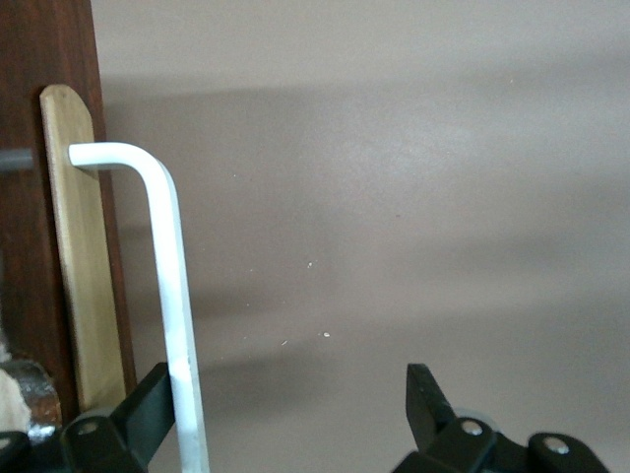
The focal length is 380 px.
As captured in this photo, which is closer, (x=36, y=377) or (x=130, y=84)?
(x=36, y=377)

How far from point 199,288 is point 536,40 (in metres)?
0.32

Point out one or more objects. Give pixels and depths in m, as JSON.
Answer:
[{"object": "white U-shaped bar handle", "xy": [166, 285], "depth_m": 0.133}]

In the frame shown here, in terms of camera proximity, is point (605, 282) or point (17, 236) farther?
point (605, 282)

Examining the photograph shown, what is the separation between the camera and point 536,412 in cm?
30.5

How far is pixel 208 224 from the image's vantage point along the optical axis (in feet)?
0.93

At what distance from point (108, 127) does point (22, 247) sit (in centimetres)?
18.1

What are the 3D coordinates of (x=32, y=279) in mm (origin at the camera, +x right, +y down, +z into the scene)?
(-95, 13, 126)

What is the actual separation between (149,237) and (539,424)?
0.34 meters

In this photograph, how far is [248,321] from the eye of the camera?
287 millimetres

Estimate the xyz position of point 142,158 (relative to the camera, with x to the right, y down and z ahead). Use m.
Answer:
(-0.062, -0.029, 0.133)

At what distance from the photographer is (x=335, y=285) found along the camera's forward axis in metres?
0.29

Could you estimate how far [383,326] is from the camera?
0.29m

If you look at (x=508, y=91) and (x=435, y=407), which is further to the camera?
(x=508, y=91)

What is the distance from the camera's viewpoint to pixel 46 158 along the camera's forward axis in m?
0.13

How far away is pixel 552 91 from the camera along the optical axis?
297mm

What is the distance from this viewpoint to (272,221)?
0.28 m

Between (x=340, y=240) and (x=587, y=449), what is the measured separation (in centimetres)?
20.7
